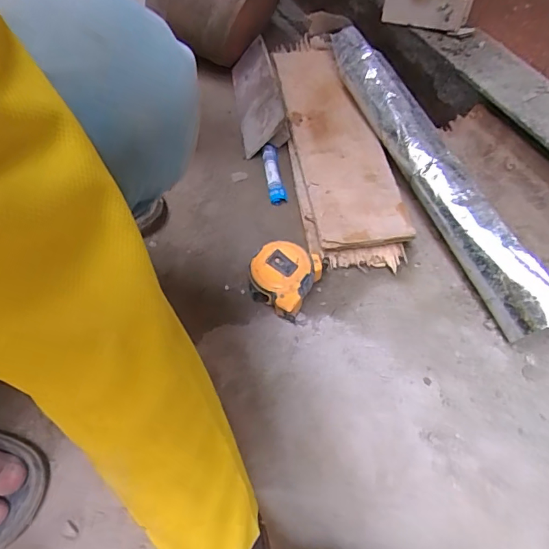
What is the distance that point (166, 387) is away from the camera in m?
0.192

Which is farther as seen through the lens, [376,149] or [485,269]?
[376,149]

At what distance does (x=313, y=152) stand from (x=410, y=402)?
1.142ft

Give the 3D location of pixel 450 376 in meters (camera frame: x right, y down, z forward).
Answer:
(0.199, 0.115, 0.510)

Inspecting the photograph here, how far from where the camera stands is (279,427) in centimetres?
46.7

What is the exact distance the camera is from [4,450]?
0.425m

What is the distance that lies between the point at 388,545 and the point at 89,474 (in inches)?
11.46

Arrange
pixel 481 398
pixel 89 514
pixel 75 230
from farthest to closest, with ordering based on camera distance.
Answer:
pixel 481 398 → pixel 89 514 → pixel 75 230

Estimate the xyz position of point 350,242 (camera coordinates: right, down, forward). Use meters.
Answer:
(0.092, -0.039, 0.548)

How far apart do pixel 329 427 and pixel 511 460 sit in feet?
0.620

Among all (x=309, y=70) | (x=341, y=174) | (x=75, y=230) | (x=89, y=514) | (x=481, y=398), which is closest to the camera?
(x=75, y=230)

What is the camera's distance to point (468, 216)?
54.2 cm

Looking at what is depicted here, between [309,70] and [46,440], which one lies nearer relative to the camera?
[46,440]

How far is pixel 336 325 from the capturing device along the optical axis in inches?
20.70

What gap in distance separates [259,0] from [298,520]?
2.079 ft

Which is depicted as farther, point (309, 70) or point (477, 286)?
point (309, 70)

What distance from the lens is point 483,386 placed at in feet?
1.658

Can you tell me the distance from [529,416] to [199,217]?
45.2 centimetres

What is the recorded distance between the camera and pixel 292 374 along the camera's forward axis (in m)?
0.495

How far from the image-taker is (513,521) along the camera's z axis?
1.437 feet

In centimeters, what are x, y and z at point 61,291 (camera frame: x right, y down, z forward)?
(-7.5, 0.6, 15.9)

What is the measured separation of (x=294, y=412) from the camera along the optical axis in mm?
474

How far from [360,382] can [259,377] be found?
111mm
